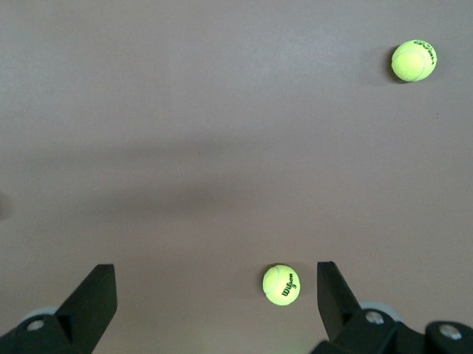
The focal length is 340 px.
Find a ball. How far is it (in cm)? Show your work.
Pixel: (413, 61)
Edges: (414, 40), (414, 80)
Size in pixels = 80 − 40 = 40 px
True size ≈ 6.4 cm
Depth = focal length × true size / size in pixels = 340 × 6.4 / 40 = 54.4 cm
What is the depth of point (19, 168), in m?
0.639
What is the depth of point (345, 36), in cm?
58.6
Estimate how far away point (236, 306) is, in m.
0.675
